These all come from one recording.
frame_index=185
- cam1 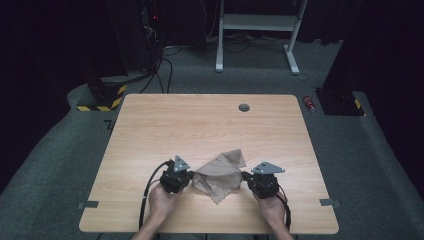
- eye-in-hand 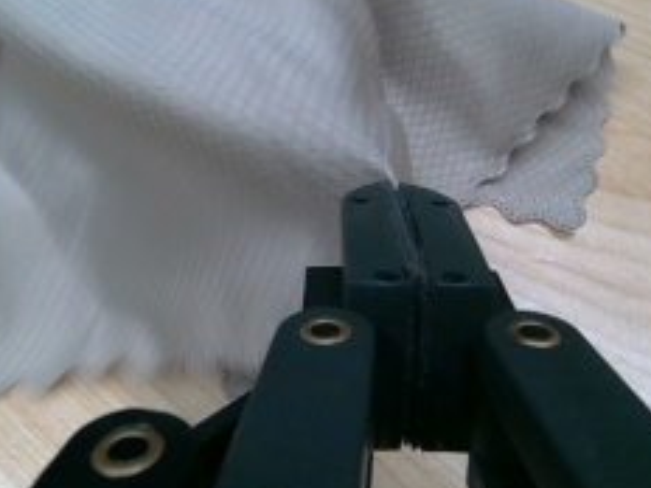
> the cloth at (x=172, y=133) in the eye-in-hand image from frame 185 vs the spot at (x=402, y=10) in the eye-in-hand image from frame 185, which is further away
the spot at (x=402, y=10) in the eye-in-hand image from frame 185
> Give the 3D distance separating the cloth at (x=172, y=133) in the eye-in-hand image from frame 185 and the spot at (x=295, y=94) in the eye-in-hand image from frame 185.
approx. 2.7 centimeters
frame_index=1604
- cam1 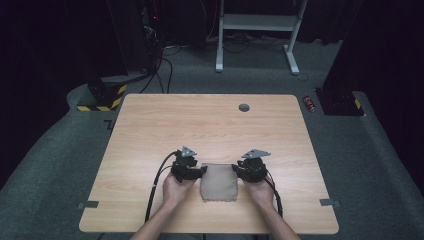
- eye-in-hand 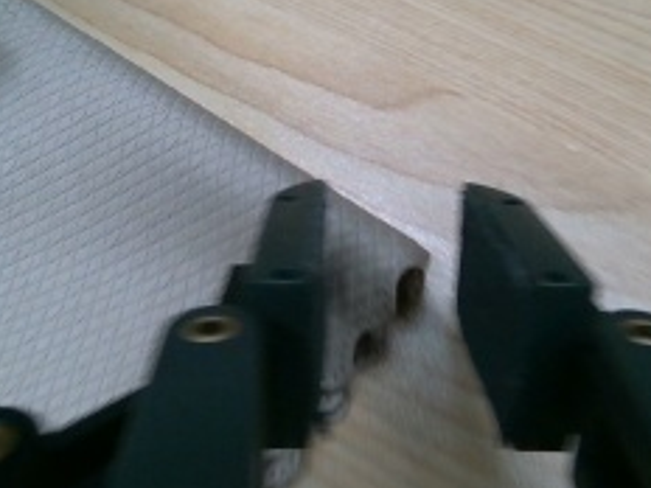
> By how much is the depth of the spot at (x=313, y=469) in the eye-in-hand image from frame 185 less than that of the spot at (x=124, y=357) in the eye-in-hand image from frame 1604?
4.9 centimeters
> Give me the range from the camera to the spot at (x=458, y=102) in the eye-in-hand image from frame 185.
approx. 16.4 centimeters
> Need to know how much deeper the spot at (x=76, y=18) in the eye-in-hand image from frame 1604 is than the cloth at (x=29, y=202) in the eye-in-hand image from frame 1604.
approx. 5.2 centimeters
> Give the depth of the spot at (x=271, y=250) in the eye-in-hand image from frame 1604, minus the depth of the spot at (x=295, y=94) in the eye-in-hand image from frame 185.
-4.1 centimeters
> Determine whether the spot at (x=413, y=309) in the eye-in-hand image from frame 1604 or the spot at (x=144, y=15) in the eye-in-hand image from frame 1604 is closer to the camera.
the spot at (x=413, y=309) in the eye-in-hand image from frame 1604
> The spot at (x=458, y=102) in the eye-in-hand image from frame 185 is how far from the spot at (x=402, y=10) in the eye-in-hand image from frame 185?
approx. 3.0 centimeters
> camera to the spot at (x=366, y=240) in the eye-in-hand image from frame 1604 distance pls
approx. 10.1 centimeters
